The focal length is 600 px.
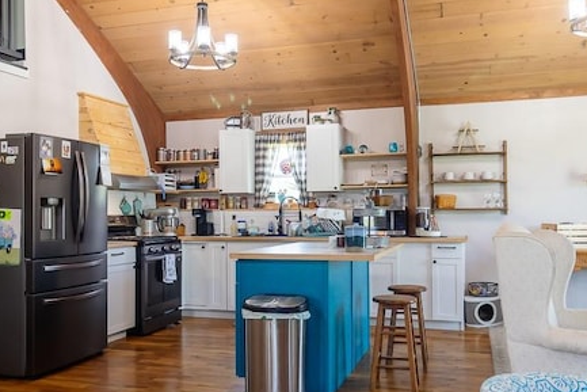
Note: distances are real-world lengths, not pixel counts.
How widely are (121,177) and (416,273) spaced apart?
323 centimetres

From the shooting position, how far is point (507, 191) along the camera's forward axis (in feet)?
21.3

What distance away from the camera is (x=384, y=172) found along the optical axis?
266 inches

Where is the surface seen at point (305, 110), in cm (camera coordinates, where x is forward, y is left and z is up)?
(704, -14, 100)

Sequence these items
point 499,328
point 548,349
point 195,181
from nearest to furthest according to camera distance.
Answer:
point 548,349 → point 499,328 → point 195,181

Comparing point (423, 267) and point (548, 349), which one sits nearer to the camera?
point (548, 349)

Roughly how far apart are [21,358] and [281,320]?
199 centimetres

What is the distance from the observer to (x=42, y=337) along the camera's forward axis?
4.11m

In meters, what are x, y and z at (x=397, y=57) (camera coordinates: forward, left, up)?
(5.93, -1.02, 1.35)

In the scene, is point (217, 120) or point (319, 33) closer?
point (319, 33)

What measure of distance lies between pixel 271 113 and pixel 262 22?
1414 millimetres

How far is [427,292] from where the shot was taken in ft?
19.3

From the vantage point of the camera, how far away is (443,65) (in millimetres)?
6235

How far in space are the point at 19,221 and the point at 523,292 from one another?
3.25m

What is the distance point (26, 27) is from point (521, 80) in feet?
15.9

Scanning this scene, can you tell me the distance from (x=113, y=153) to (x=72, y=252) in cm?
194

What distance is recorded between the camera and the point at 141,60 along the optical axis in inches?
261

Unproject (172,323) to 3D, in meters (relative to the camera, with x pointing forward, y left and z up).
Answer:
(6.03, 1.24, -1.31)

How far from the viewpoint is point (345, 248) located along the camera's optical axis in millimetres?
3857

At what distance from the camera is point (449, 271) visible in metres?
5.84

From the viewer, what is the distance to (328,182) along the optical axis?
21.6 ft

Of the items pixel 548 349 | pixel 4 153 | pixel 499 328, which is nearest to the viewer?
pixel 548 349
